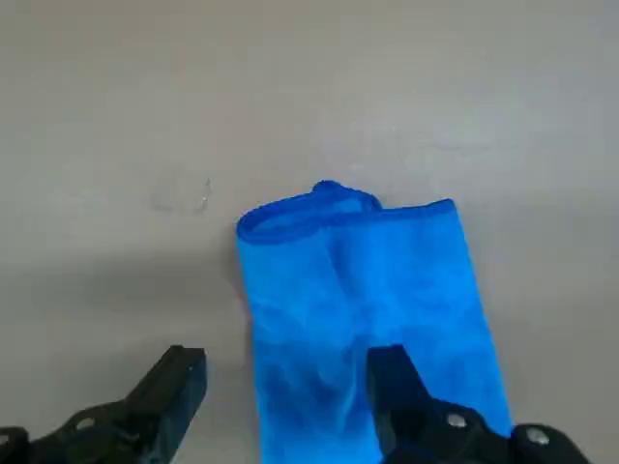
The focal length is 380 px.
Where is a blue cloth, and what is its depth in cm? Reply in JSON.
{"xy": [368, 319], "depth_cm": 17.7}
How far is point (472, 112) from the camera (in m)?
0.200
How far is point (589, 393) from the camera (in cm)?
21.1
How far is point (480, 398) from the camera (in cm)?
19.2
